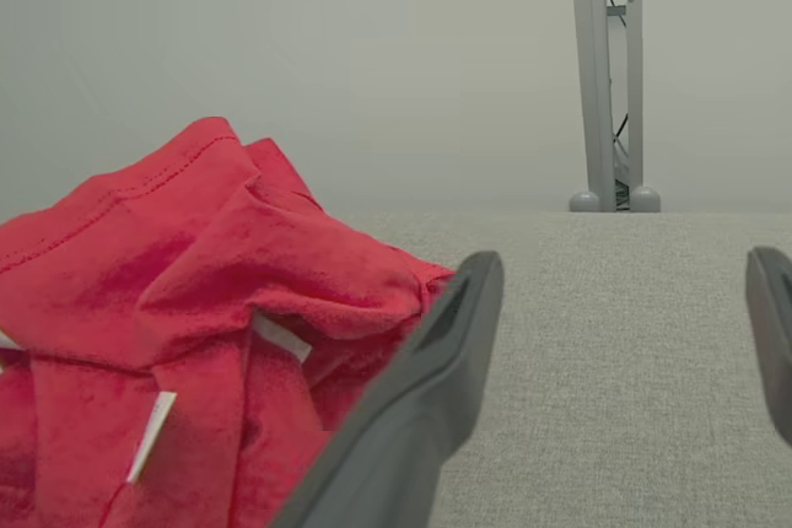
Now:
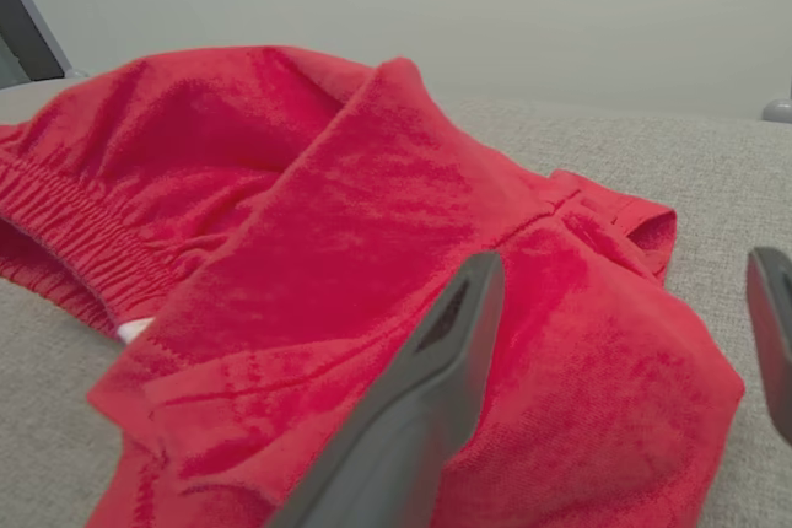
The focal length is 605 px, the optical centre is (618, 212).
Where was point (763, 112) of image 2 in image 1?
[569, 203]
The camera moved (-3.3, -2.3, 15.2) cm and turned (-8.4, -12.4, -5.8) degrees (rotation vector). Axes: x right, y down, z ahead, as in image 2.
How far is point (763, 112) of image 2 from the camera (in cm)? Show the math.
In image 1: (569, 203)
Lens distortion: small
With the camera's turn undone = (569, 203) rotated by (8.4, 12.4, 5.8) degrees = (707, 115)
Shift in x = 707 - 763 = -56 px
Pixels from centre = 707 - 618 = 89 px
Depth = (focal length × move right - pixels from centre × move ahead) / shift = (605 × (-3.3) - 89 × 15.2) / (-56) = (-1996.5 - 1352.8) / (-56) = -3349.3 / (-56) = 59.8 cm
